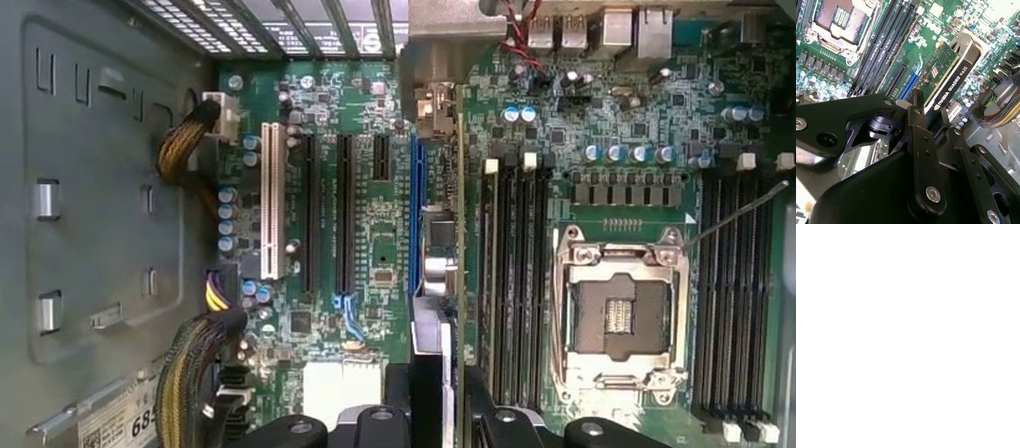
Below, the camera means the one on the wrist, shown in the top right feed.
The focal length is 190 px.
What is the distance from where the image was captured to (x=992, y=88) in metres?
0.270

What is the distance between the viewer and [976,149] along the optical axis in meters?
0.114

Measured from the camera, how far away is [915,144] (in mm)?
84

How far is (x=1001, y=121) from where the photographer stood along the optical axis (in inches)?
8.24

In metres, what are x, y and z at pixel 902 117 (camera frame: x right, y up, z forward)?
(-0.003, -0.004, 0.113)

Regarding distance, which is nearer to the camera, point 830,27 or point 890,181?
point 890,181

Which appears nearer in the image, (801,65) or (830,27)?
(830,27)

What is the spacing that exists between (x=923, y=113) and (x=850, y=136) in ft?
0.145

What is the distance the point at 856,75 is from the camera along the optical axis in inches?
10.47

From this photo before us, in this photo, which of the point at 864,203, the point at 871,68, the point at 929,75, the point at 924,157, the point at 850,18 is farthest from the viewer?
the point at 871,68

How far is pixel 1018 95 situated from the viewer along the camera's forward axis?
200mm

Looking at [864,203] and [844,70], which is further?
[844,70]

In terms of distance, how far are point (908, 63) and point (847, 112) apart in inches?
7.33

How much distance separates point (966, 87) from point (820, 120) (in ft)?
0.783

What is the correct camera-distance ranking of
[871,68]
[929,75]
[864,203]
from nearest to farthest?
1. [864,203]
2. [929,75]
3. [871,68]

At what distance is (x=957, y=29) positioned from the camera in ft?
0.770

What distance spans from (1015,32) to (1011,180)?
216 millimetres

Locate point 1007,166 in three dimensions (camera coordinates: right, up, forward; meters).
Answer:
(0.115, -0.063, 0.206)

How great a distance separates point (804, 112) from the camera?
0.074 m

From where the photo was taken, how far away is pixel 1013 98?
0.204 metres

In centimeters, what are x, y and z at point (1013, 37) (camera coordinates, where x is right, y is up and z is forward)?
(14.2, 10.0, 23.7)

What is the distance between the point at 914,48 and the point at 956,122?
13.8 centimetres
